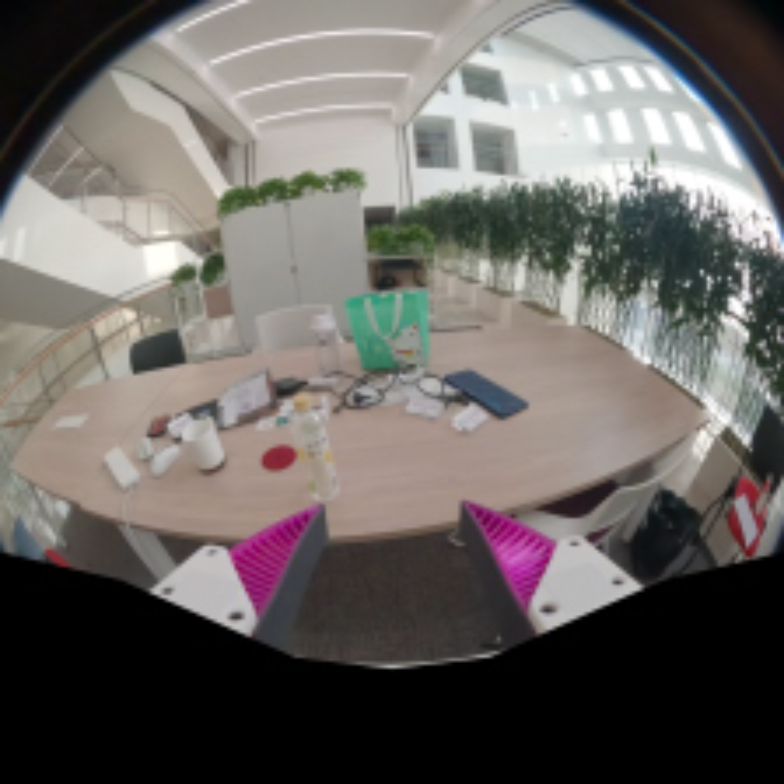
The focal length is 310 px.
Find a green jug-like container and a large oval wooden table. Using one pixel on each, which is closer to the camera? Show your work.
Green jug-like container: pixel (386, 330), depth ≈ 100.5 cm
Large oval wooden table: pixel (386, 474), depth ≈ 62.6 cm
Compare the depths: 62.6 < 100.5
Closer to the camera: large oval wooden table
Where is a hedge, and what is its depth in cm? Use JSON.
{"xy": [614, 239], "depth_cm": 184.2}
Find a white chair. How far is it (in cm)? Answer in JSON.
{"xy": [617, 512], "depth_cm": 38.9}
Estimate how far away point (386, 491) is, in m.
0.581
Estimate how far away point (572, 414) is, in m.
0.747
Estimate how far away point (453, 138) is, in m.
4.981
